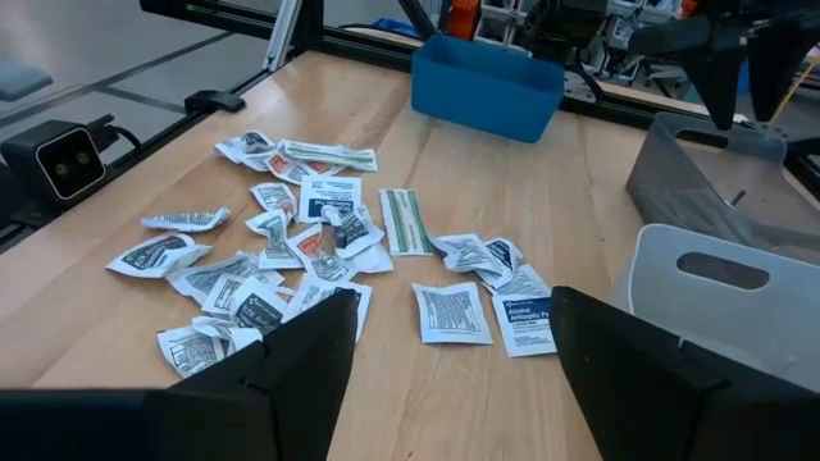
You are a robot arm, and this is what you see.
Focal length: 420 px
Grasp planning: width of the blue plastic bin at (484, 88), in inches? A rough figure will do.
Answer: 7 in
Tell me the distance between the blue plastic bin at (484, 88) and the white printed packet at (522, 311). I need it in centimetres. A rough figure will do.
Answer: 29 cm
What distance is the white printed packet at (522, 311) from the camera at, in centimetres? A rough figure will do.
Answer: 30 cm
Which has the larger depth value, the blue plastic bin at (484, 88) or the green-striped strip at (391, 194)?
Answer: the blue plastic bin
